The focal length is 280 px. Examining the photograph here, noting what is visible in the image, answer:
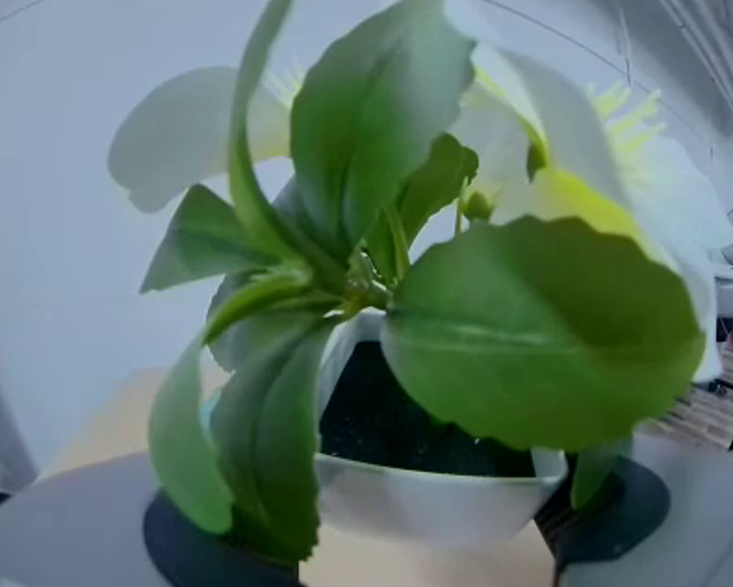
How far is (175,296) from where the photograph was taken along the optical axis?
0.757m

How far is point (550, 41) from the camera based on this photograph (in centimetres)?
87.6

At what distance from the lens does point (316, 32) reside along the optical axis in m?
0.693

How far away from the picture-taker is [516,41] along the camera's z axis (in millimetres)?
844

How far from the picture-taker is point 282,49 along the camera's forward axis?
67.4cm

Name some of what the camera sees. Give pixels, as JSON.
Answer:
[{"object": "white pot", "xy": [429, 493]}]

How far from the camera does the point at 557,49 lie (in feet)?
2.926
